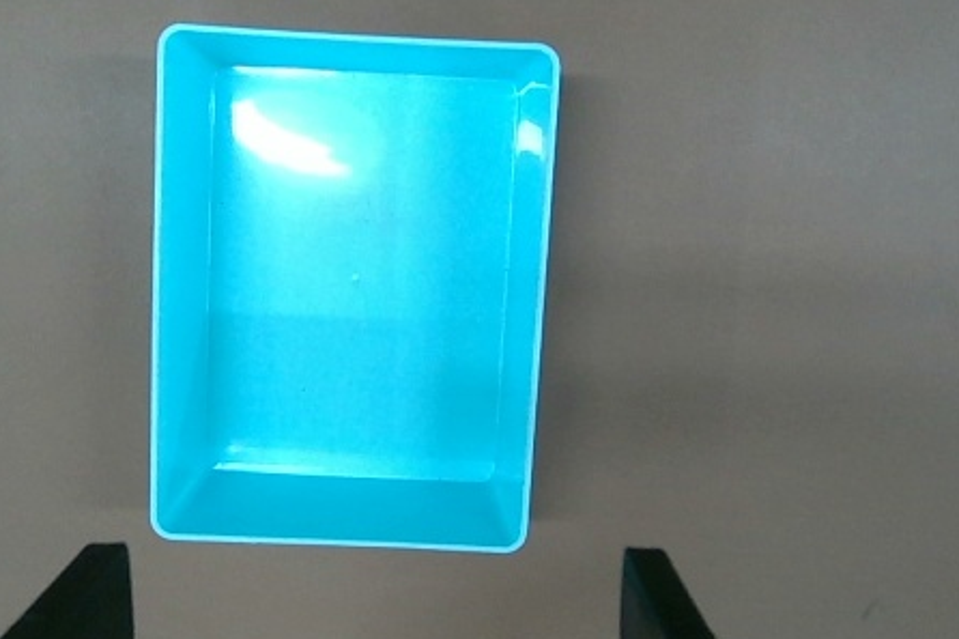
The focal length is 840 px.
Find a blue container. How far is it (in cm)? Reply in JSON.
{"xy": [351, 183], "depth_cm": 61.0}
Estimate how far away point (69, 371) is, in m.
0.62
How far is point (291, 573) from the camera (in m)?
0.64
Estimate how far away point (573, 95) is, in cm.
60.6
